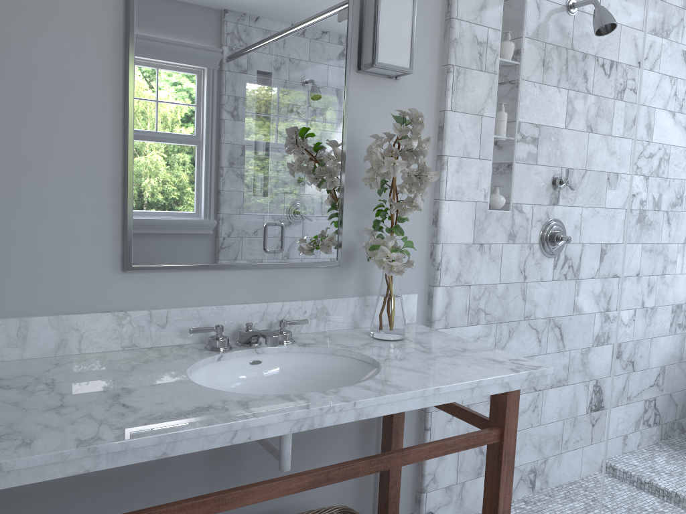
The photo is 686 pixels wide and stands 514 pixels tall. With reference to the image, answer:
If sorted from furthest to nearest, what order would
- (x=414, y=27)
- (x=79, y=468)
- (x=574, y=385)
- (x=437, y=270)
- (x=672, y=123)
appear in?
(x=672, y=123) → (x=574, y=385) → (x=437, y=270) → (x=414, y=27) → (x=79, y=468)

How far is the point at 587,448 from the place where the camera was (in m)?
4.21

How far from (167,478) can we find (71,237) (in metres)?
0.77

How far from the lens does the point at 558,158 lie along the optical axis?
4953 millimetres

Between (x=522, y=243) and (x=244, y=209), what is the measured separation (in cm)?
343

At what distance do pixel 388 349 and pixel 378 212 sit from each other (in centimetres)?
44

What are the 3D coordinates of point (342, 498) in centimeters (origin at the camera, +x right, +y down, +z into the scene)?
(0, 87, 214)

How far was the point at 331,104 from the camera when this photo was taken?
191cm

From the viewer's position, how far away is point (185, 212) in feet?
5.57

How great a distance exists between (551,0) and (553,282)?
2687mm

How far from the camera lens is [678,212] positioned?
4.78 meters

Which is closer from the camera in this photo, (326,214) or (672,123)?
(326,214)

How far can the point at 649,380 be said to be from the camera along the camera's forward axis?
4376 mm

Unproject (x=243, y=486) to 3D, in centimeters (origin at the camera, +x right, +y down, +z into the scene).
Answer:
(-21, 49, 127)

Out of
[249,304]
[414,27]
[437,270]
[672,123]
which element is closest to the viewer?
[249,304]

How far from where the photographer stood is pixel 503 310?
4.60 metres

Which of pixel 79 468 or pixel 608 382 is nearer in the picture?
pixel 79 468

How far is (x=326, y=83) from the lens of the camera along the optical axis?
189cm

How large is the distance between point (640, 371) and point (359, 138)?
3.42 metres

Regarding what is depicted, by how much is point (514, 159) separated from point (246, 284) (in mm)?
3779

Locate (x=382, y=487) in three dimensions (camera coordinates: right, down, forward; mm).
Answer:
(144, 836, 2153)

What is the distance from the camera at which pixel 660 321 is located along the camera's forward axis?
451cm

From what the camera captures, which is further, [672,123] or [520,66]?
[520,66]
